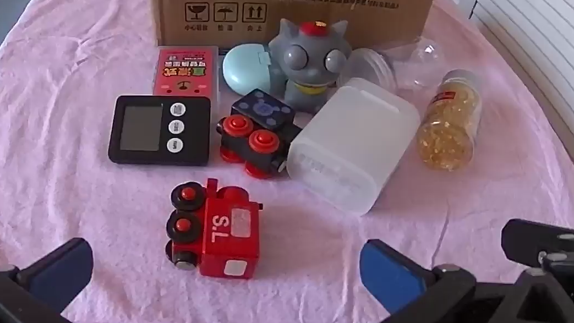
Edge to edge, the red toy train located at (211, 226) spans 4.9 centimetres.
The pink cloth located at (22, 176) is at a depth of 26.4 centimetres.
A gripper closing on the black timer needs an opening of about 7.0 centimetres.
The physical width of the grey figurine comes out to 5.0 centimetres.
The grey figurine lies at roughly 27.7 centimetres from the camera.
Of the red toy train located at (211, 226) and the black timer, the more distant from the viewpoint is the black timer.
